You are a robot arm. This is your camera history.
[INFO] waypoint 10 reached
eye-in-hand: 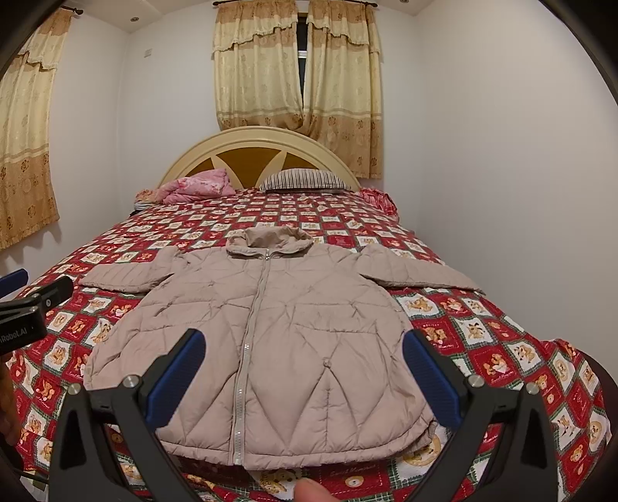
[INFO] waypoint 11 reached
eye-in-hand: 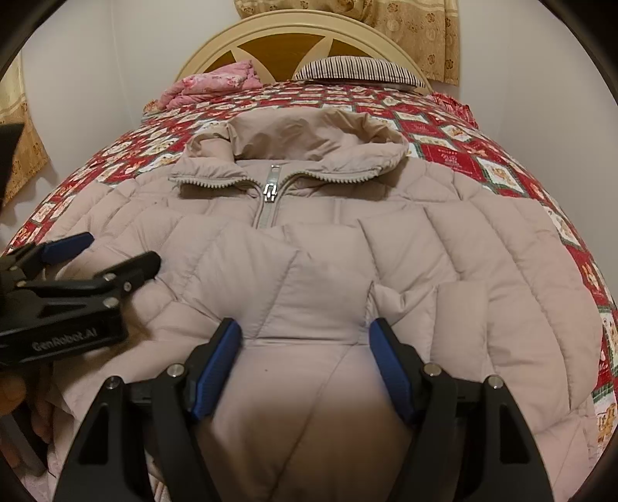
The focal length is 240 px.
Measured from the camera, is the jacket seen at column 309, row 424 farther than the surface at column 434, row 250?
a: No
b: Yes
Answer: a
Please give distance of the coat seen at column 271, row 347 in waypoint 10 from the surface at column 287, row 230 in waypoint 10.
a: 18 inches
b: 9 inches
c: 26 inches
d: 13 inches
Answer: a
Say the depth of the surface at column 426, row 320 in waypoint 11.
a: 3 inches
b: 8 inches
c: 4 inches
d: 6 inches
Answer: c
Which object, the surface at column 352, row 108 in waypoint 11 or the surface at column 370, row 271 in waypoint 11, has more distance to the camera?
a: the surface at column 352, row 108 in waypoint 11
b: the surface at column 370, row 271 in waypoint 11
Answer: a
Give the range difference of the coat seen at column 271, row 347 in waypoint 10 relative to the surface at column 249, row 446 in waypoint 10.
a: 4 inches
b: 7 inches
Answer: a
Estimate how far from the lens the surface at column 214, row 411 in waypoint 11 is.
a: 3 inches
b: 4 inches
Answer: a
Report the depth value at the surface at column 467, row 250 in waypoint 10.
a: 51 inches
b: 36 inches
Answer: a
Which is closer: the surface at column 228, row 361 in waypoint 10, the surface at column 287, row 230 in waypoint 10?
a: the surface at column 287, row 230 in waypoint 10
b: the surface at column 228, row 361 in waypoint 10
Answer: b
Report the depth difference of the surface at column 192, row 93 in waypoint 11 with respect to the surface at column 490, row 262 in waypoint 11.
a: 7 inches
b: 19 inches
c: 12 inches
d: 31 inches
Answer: d
